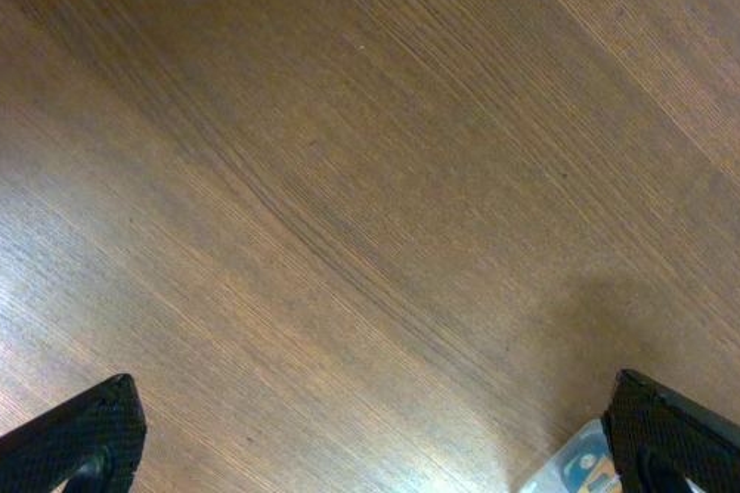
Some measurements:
You're trying to reach the blue label located at (578, 468). Move left or right?
A) left
B) right
Answer: B
